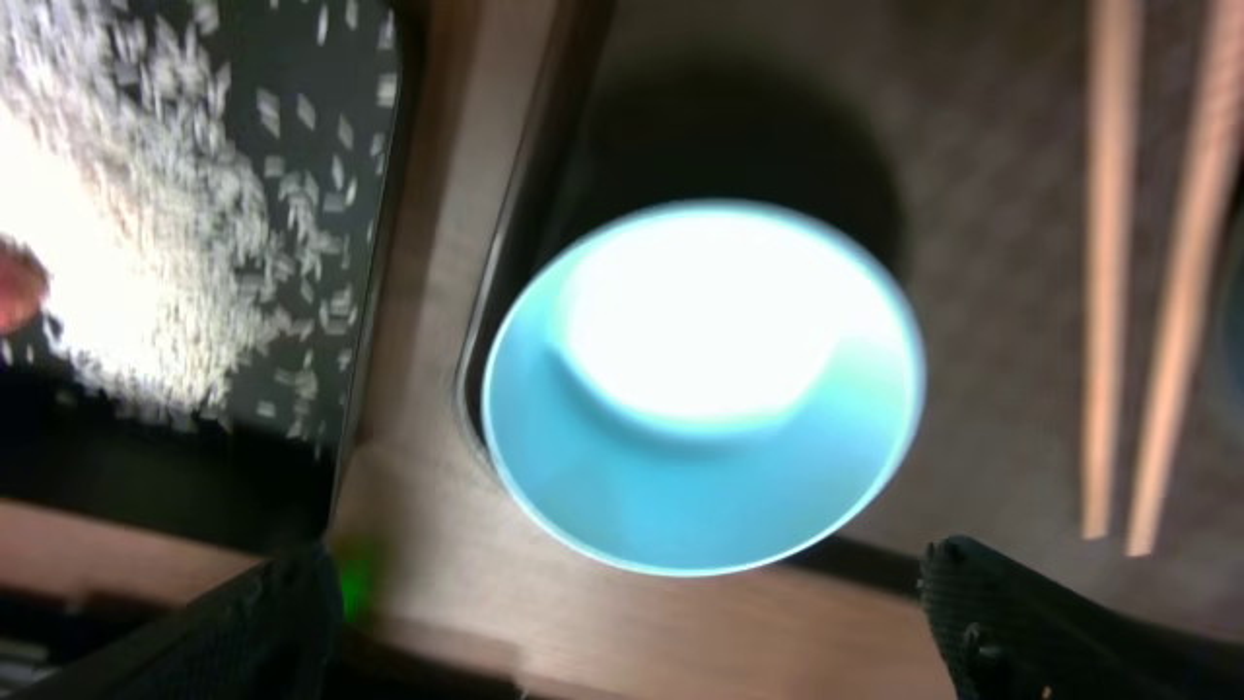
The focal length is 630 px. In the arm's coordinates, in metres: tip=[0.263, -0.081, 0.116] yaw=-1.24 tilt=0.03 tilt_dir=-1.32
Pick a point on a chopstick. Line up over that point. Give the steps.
Chopstick: pixel (1211, 152)
Where the gripper would land: (612, 284)
Gap right in the picture ≈ 0.178 m
Gap up in the picture ≈ 0.045 m
Picture right, in the arm's axes = (cos(yaw), sin(yaw)) = (cos(-1.24), sin(-1.24)) = (0.325, -0.946)
Picture up, in the arm's axes = (-sin(yaw), cos(yaw)) = (0.946, 0.325)
Move = gap right · picture right + gap up · picture up = 0.178 · (0.325, -0.946) + 0.045 · (0.946, 0.325) = (0.100, -0.154) m
Goal = tip + move = (0.263, -0.081) + (0.100, -0.154) = (0.363, -0.235) m
Length of the move = √(0.100² + (-0.154)²) = 0.184 m
Lined up before moving (within 0.02 m)? 0.184 ≥ 0.02, so no
